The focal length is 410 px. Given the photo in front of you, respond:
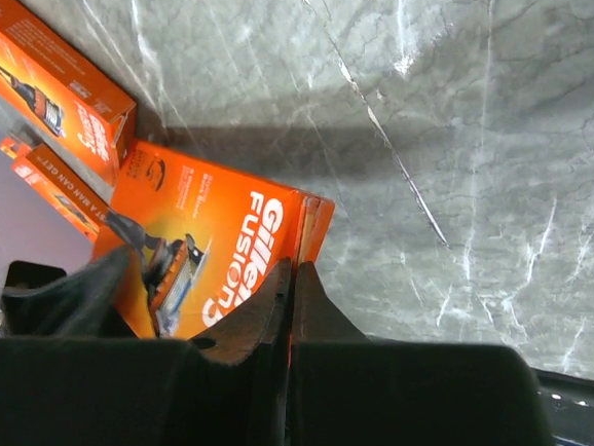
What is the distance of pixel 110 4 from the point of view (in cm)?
21.2

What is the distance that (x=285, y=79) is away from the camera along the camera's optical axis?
182 mm

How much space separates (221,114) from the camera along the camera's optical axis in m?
0.228

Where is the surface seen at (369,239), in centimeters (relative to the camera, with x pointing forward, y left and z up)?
(23.6, -4.2, -1.0)

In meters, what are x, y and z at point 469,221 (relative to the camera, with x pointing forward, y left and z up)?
(0.182, -0.079, 0.001)

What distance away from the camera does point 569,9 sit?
0.106 metres

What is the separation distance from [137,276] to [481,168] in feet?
0.635

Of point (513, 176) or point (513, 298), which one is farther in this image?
point (513, 298)

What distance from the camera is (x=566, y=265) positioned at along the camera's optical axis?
0.169 meters

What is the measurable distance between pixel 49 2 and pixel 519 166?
0.271 meters

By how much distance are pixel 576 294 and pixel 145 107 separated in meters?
0.267

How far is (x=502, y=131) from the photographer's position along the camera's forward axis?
0.141 metres

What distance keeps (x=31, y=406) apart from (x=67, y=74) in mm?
272

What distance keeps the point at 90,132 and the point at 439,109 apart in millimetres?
221

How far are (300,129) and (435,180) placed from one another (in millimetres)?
70

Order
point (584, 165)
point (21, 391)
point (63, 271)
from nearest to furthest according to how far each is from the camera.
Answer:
point (21, 391) < point (584, 165) < point (63, 271)

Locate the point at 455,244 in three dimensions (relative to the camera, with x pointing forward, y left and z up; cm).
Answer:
(19.8, -7.9, -1.0)

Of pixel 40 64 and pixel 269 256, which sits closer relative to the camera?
pixel 269 256

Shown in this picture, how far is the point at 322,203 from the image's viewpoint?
0.521 ft

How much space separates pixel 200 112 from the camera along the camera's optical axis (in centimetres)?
23.7

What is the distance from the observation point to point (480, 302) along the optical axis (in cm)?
22.1

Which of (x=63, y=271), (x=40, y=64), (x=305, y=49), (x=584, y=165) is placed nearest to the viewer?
(x=584, y=165)
